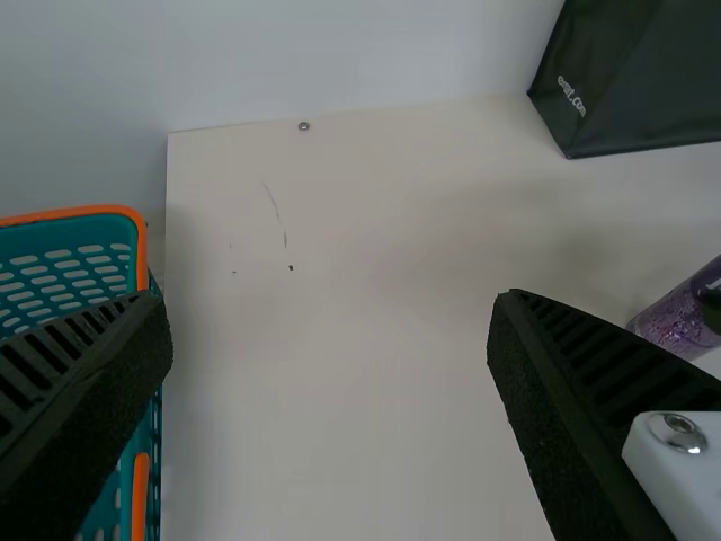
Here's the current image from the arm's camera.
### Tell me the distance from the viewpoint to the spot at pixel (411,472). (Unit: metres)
Around 0.36 metres.

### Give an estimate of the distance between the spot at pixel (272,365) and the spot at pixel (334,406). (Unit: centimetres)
Around 7 centimetres.

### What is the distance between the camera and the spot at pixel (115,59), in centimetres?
Around 46 centimetres.

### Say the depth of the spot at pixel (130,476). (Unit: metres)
Around 0.29 metres.

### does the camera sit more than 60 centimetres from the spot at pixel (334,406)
Nope.

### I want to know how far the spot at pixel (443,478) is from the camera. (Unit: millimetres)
Around 356 millimetres.

